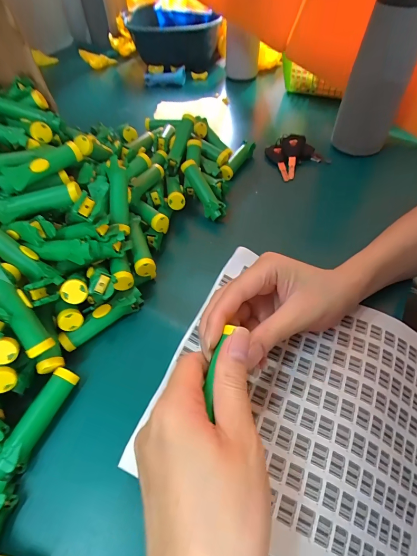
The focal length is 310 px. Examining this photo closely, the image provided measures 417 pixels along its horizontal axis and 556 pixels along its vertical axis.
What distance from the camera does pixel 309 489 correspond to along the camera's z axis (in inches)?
8.05

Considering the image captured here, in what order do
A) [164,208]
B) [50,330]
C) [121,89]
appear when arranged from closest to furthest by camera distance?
[50,330] < [164,208] < [121,89]

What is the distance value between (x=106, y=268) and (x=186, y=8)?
68.1 centimetres

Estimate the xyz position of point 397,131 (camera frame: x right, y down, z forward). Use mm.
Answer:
(285, -221, 465)

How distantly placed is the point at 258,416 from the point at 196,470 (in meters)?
0.107

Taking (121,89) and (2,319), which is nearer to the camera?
(2,319)

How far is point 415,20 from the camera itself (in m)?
0.327

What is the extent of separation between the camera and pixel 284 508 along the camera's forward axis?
19.6cm

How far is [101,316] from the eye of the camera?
0.281 metres

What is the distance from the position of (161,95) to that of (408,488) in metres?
0.794

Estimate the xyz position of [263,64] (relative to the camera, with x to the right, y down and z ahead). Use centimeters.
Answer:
(12.1, -46.9, 67.3)

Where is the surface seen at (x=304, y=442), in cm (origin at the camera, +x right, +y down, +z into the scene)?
(6.9, 11.8, 22.1)

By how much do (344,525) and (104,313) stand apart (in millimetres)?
239

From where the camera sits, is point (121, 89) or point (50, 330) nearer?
point (50, 330)

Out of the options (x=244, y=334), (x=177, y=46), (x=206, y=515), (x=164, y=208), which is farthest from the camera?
(x=177, y=46)

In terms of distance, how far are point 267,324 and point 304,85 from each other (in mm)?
551

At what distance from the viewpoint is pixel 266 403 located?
236mm

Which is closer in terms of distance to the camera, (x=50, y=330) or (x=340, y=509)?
(x=340, y=509)

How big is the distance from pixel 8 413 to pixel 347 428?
0.261 metres

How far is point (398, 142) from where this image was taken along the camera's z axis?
18.18 inches

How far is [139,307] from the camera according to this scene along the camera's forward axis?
11.96 inches

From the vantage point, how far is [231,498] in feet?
0.418

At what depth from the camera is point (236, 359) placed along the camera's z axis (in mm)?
177
